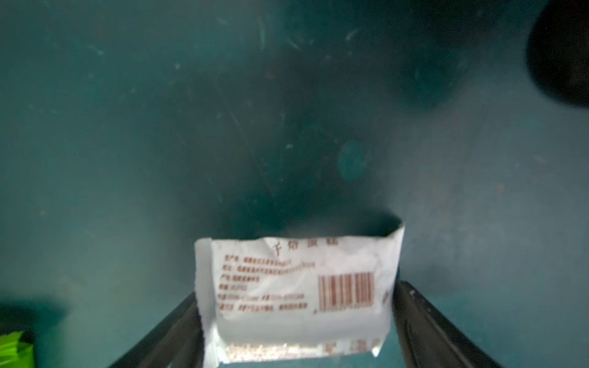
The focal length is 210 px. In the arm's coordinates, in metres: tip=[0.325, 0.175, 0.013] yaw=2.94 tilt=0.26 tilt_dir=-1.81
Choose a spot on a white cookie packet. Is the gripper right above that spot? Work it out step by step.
White cookie packet: pixel (297, 287)
Going straight down, the gripper lands at: (298, 298)
Offset right in the image ≈ -0.001 m
Offset up in the image ≈ 0.013 m
Image right, in the arm's axes = (cos(yaw), sin(yaw)) = (cos(2.94), sin(2.94)) = (-0.980, 0.200)
Image up, in the arm's axes = (-sin(yaw), cos(yaw)) = (-0.200, -0.980)
Move = offset right * image right + offset up * image up = -0.001 * (-0.980, 0.200) + 0.013 * (-0.200, -0.980) = (-0.002, -0.013) m
New position = tip + move = (0.325, 0.175) + (-0.002, -0.013) = (0.323, 0.162) m
Length of the move = sqrt((-0.002)^2 + (-0.013)^2) = 0.013 m
Lined up (within 0.02 m)? 0.013 < 0.02, so yes
